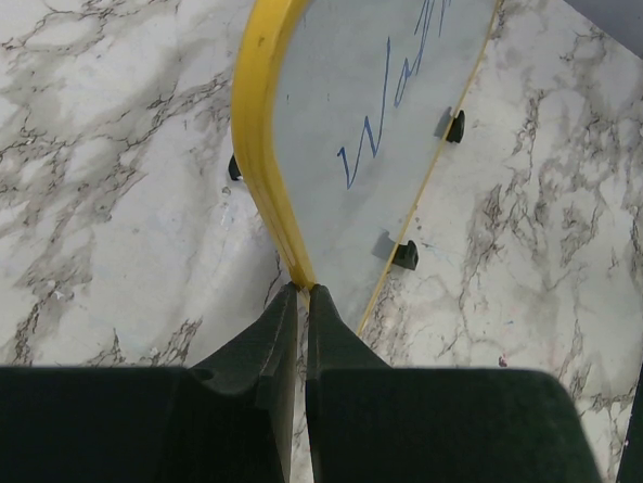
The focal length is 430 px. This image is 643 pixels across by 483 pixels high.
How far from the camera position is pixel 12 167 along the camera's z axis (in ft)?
1.00

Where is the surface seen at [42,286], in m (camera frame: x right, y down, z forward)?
(-0.191, 0.030, 0.289)

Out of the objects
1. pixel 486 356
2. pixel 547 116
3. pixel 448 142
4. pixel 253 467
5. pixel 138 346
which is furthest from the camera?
pixel 547 116

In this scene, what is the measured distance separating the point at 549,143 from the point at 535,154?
2.6cm

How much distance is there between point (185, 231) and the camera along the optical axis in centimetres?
32.5

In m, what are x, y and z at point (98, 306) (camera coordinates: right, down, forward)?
(-0.156, 0.045, 0.295)

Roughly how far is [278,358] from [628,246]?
490 mm

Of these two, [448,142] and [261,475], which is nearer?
[261,475]

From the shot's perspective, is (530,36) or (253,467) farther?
(530,36)

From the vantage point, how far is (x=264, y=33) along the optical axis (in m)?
0.08

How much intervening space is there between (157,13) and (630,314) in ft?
1.74

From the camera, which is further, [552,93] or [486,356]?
[552,93]

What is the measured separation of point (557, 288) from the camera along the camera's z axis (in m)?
0.40

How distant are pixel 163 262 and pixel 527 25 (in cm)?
48.2

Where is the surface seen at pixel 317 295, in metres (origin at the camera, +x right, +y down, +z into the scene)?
(-0.001, 0.017, 0.131)

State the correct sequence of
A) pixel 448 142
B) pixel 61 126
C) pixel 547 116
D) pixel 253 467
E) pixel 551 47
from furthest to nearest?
pixel 551 47 > pixel 547 116 > pixel 448 142 > pixel 61 126 > pixel 253 467

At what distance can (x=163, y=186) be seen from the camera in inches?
12.97

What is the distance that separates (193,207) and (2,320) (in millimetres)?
145

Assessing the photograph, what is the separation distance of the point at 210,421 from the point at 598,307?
464 millimetres

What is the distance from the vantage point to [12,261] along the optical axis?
0.945 ft

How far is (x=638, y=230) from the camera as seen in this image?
45.3cm

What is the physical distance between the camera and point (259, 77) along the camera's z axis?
8.0cm

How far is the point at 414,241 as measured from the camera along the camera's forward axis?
37.6cm
